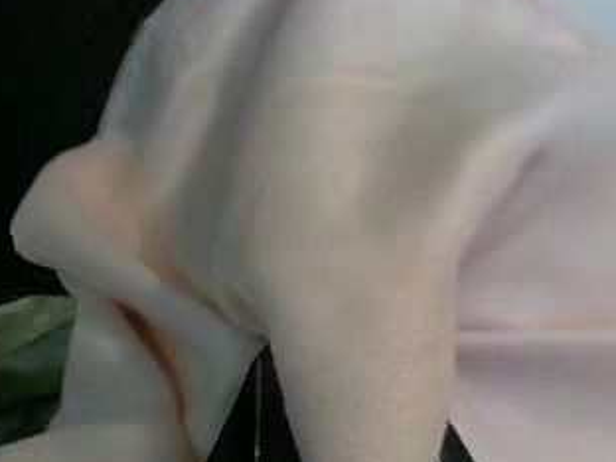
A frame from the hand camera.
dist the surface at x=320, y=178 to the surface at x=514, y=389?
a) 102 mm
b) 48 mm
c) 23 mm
b) 48 mm

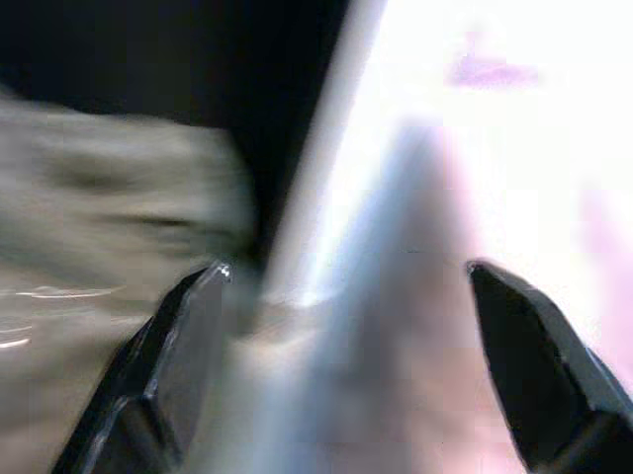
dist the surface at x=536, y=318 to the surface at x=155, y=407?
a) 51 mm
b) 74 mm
b) 74 mm

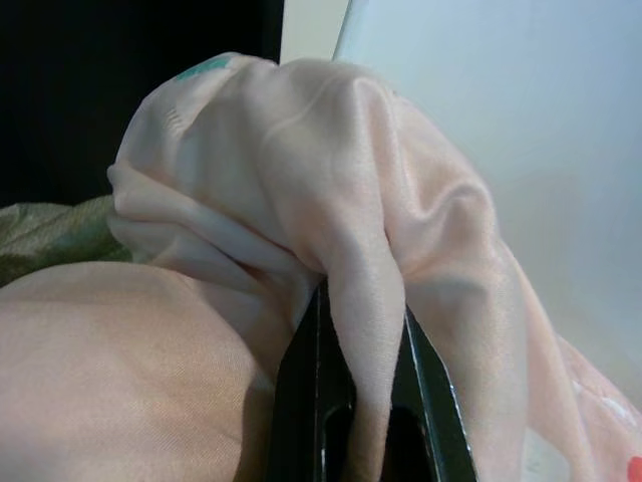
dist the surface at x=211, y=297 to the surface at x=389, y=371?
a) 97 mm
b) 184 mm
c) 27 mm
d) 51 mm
d) 51 mm

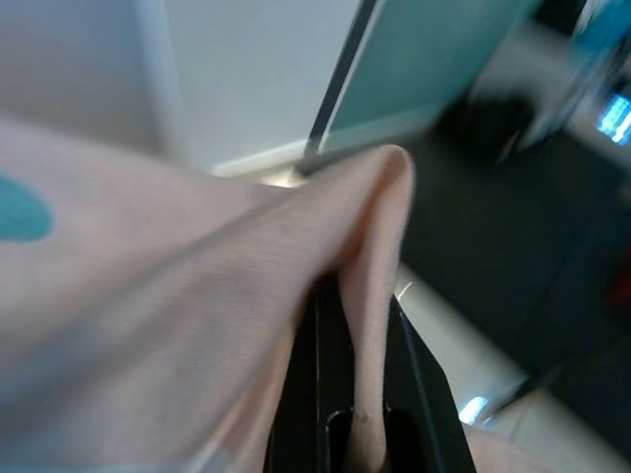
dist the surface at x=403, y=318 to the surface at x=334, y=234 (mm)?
20 mm

